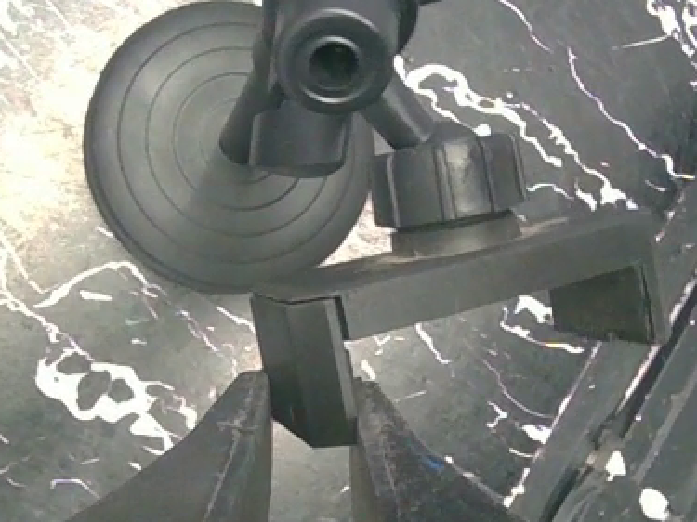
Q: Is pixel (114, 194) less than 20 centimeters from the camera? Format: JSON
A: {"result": false}
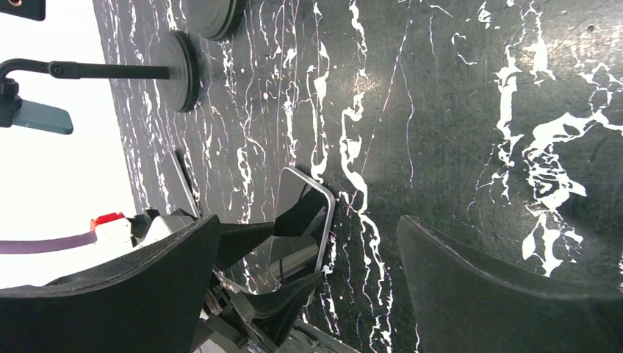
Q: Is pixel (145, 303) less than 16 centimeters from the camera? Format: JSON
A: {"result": true}
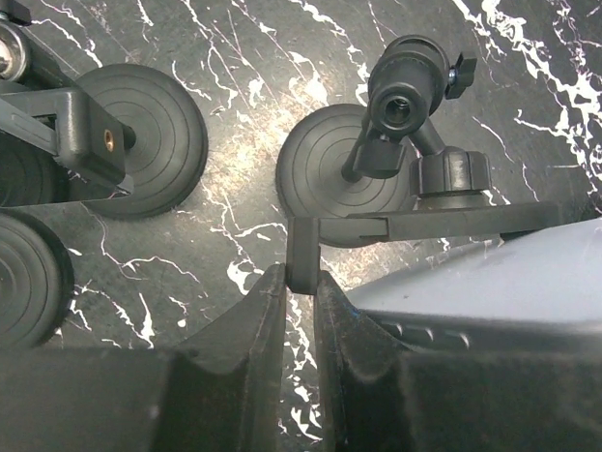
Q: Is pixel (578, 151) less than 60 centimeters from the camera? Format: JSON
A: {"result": true}
